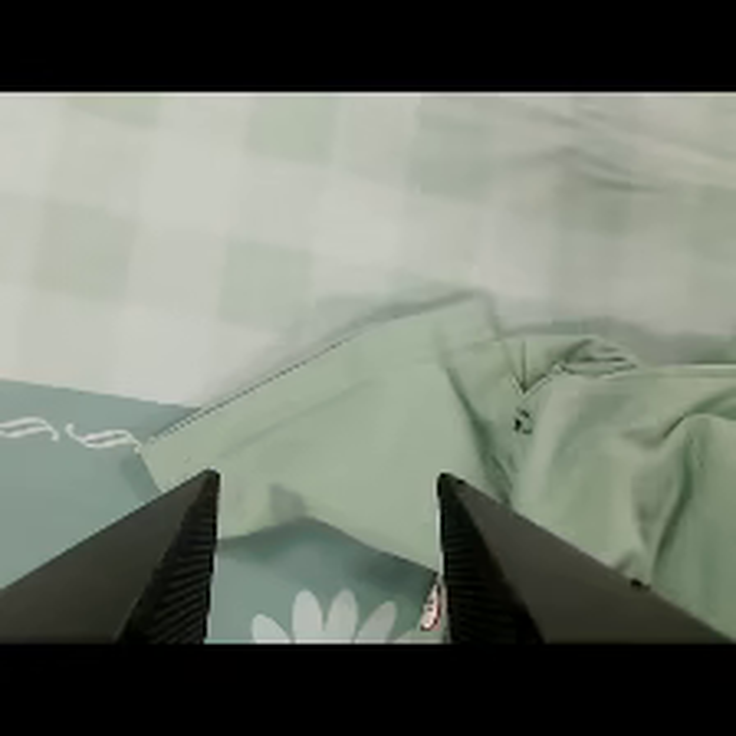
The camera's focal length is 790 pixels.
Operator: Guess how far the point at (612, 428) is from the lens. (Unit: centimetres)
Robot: Close to 39.1 cm.
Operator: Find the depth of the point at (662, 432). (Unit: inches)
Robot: Depth: 15.6 in.
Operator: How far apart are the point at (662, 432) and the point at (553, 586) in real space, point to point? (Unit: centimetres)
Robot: Around 34.3 cm.
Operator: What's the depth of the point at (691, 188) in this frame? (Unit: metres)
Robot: 0.405 m, roughly.
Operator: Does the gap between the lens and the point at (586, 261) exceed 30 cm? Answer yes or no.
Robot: Yes
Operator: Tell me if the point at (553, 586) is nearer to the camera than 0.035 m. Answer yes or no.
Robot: No
